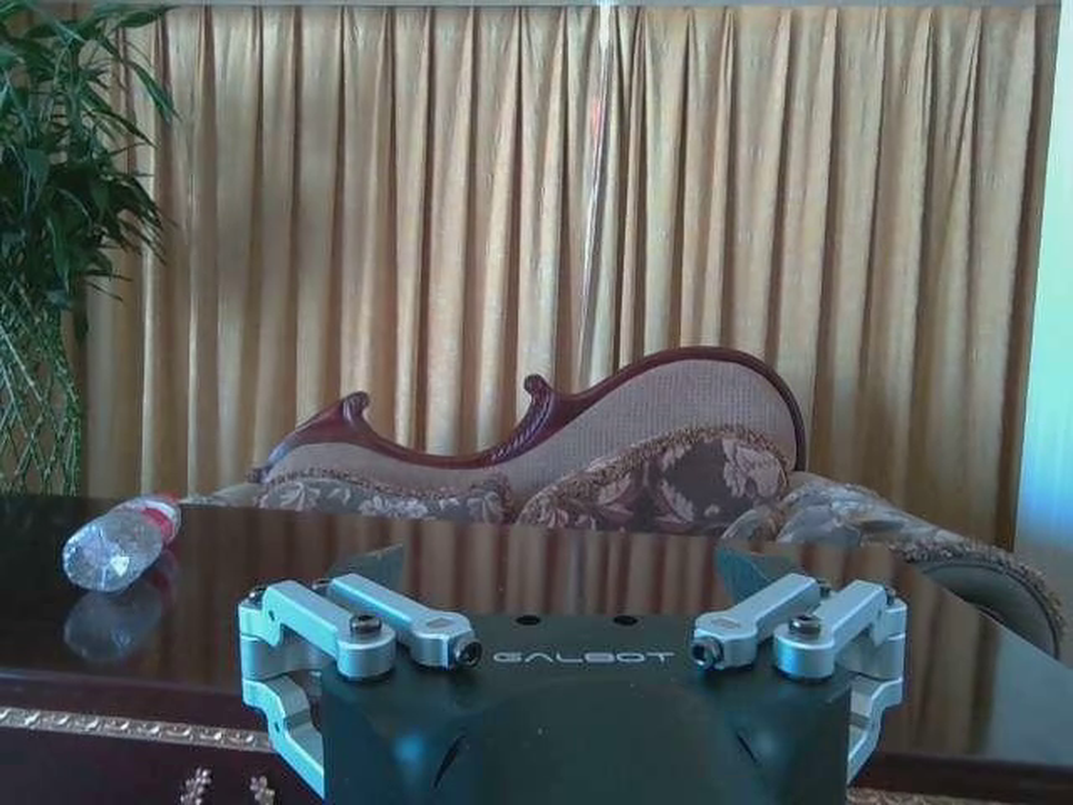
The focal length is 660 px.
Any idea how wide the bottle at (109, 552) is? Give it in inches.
2.3in
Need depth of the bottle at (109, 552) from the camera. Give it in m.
0.548m
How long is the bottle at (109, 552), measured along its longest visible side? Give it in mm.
125mm
